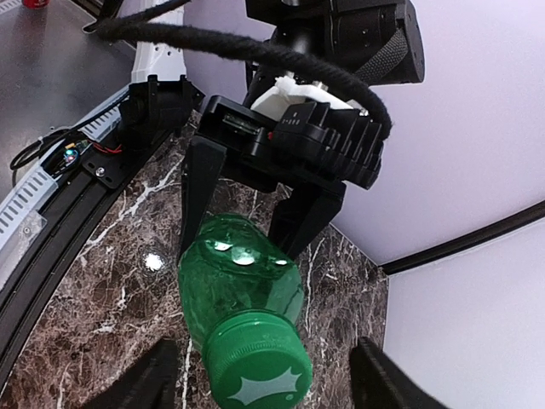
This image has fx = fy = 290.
In a re-render with exponential distance fog, which would show stronger contrast, the green bottle at [241, 289] or the green cap at [258, 365]?
the green cap
If the camera's near clipping plane were pushed steadily outward, which of the green bottle at [241, 289] or the green cap at [258, 365] would get clipped first?
the green cap
